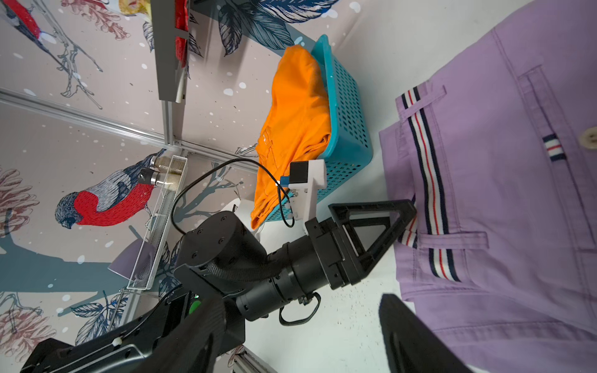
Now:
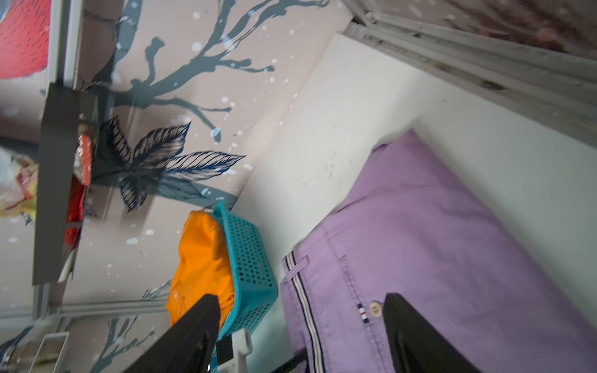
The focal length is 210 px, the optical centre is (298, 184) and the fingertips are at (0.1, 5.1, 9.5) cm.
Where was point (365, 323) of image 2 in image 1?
[555, 161]
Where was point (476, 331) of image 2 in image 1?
out of view
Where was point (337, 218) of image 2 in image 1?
[521, 20]
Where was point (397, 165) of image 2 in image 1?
out of view
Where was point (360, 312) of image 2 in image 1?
[548, 147]
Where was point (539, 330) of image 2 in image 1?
out of view
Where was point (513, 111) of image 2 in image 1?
out of view
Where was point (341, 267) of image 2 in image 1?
[520, 87]
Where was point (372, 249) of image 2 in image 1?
out of view
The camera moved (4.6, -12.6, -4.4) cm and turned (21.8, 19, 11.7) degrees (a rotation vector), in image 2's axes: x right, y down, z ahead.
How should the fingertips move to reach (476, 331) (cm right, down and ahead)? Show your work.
Same point in image 1: out of view, so can't triangulate
Depth by eye ≈ 16.9 cm
Right of the camera ≈ 14.4 cm
Down from the camera ≈ 11.1 cm
Offset = (right, down, depth) - fingertips = (14.4, 11.1, 16.9) - (0.1, 5.1, 9.5) = (14.3, 6.0, 7.4) cm
If I closed now, would that point be between the fingertips? no
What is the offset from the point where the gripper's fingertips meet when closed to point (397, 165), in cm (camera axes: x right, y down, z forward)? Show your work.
Same point in image 1: out of view, so can't triangulate
Depth by eye ≈ 26.5 cm
Right of the camera = (x - centre x) × depth / focal length = (397 - 298) × 26.5 / 210 = 12.5 cm
Down from the camera = (y - centre y) × depth / focal length = (165 - 184) × 26.5 / 210 = -2.4 cm
Offset = (right, down, depth) - fingertips = (12.5, -2.4, 26.5) - (0.1, 5.1, 9.5) = (12.4, -7.5, 17.0) cm
If I closed now, would that point be between the fingertips? no
